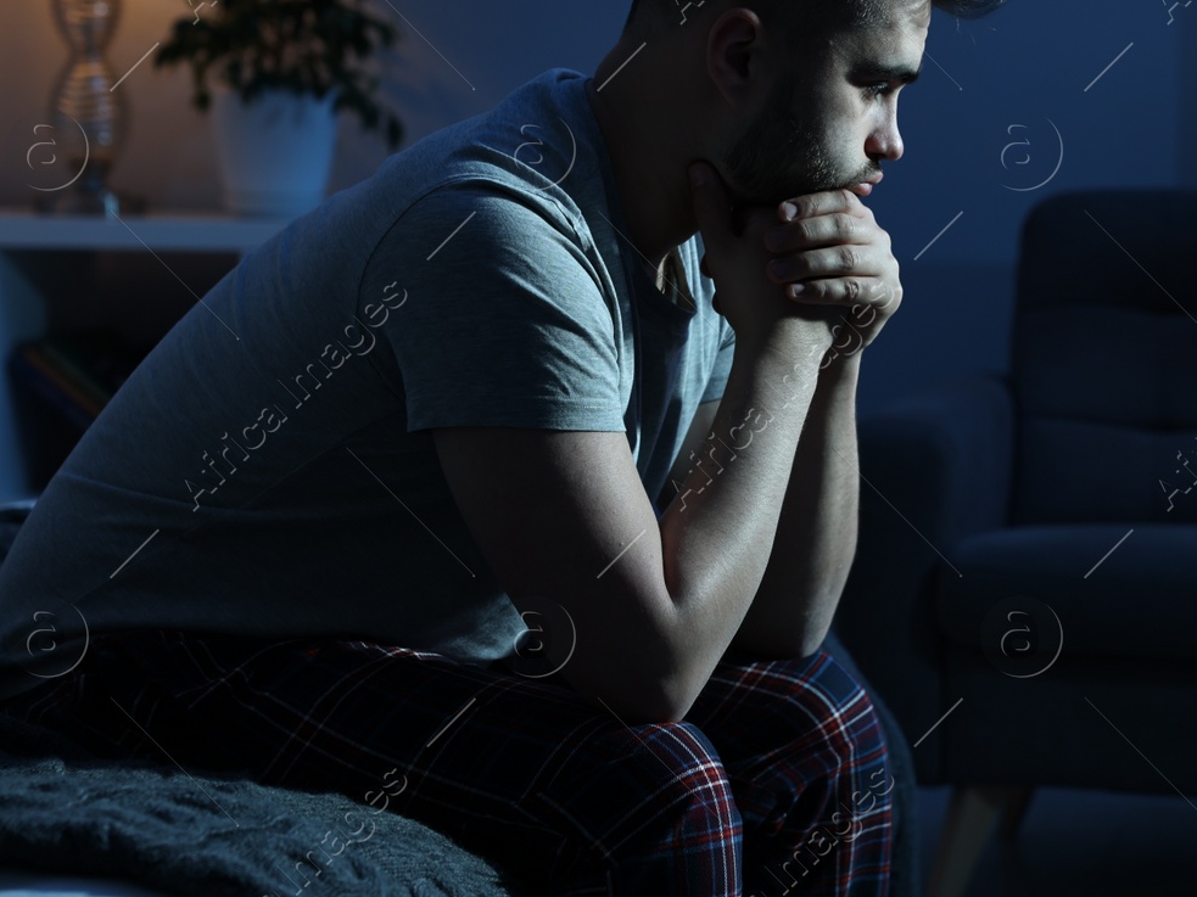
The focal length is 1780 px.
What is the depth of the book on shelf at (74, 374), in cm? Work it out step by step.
Edge pixels: (19, 344), (103, 408)
Actual span ≈ 15.3 cm
Apparent span = sqrt((103 - 19)^2 + (408 - 344)^2) = 106 px
Depth = focal length * actual span / apparent span = 1780 * 15.3 / 106 = 256.9 cm
